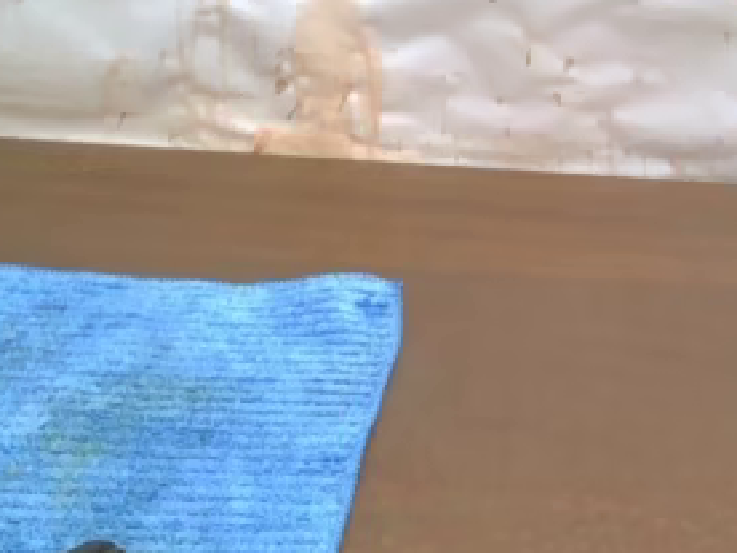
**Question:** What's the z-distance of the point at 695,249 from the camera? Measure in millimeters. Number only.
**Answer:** 511

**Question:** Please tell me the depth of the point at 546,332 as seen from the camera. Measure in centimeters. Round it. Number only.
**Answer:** 44

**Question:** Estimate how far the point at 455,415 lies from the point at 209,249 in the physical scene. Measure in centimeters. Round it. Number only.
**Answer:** 20

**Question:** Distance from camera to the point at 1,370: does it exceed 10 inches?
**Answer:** yes

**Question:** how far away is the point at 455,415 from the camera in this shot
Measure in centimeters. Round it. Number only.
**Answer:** 38

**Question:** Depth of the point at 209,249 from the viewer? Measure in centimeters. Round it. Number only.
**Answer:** 52

